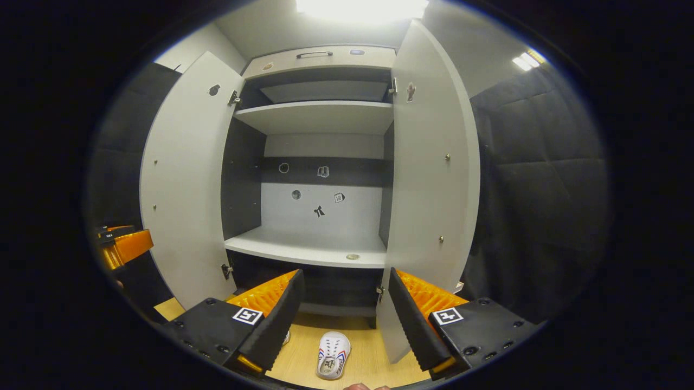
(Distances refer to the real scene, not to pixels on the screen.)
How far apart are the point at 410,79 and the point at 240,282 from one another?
77.3 centimetres

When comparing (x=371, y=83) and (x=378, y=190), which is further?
(x=378, y=190)

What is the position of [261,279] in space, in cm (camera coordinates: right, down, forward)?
(-31.1, 33.1, 50.4)

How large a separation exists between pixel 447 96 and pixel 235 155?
1.866 ft

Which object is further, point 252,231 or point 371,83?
point 252,231

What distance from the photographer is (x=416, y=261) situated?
206mm

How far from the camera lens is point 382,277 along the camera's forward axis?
0.380 metres

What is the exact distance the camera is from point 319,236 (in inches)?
23.08

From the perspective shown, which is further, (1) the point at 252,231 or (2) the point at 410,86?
(1) the point at 252,231

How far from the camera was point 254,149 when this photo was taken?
570 millimetres

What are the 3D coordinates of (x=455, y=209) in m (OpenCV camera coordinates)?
(0.097, 0.011, 0.132)

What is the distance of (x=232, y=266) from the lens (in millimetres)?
415

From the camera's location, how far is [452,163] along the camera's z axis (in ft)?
0.447

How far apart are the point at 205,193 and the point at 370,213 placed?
22.35 inches

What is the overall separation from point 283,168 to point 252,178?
135 millimetres

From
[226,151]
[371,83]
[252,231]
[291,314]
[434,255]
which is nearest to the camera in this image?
[291,314]

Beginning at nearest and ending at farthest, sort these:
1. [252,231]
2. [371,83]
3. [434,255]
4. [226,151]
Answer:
[434,255]
[226,151]
[371,83]
[252,231]

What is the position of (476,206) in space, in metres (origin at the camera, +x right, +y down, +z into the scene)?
(0.105, 0.007, 0.111)

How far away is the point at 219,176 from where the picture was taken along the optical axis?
0.383m

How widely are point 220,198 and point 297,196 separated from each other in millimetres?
318

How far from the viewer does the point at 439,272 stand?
142mm

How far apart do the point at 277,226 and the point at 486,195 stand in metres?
1.059

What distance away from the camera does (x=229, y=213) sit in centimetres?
44.1
